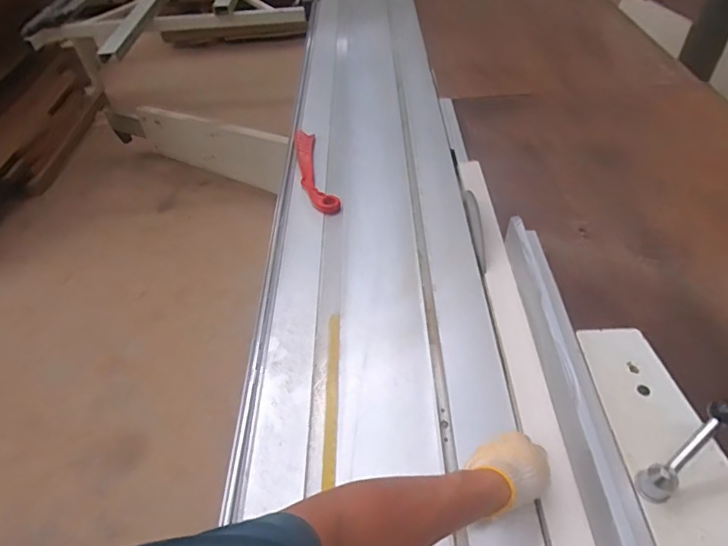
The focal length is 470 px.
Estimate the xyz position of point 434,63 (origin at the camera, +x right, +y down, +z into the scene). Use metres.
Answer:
(0.210, -0.621, 1.404)

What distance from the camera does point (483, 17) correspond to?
1598 millimetres

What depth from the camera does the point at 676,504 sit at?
0.542m

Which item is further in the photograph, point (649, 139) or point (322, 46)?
point (322, 46)

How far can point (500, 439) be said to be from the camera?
59.1 centimetres

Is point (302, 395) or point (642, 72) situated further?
point (642, 72)

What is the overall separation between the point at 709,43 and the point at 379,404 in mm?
2262

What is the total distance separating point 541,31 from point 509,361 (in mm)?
1256

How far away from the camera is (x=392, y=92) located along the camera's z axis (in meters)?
1.303

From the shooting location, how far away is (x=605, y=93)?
1260 mm

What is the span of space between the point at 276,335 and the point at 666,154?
92.7 cm

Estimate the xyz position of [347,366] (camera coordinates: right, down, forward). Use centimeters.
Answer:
(-2.6, 14.8, 74.8)

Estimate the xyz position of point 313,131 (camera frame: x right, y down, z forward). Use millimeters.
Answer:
(-131, -363, 1212)

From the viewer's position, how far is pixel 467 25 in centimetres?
156.0

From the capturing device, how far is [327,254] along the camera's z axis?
0.912 m

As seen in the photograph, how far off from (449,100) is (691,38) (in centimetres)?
154.3

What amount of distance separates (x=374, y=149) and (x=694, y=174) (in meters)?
0.684

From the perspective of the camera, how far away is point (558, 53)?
4.684ft

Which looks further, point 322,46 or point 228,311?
point 228,311

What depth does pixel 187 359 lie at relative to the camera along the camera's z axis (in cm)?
202.0

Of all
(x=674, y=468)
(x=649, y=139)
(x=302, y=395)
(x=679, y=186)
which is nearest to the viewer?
(x=674, y=468)

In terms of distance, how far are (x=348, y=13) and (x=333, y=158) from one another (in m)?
0.897

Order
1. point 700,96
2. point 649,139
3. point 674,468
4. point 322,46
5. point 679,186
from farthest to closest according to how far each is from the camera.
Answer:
point 322,46 → point 700,96 → point 649,139 → point 679,186 → point 674,468
